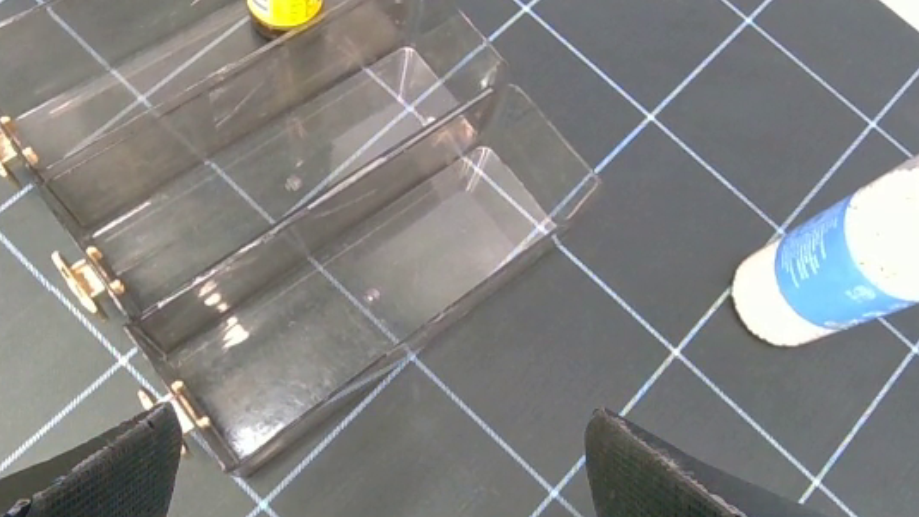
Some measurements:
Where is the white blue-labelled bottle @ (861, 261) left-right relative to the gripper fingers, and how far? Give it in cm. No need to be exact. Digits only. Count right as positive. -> 21
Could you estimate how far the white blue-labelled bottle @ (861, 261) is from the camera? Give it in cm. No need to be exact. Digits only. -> 30
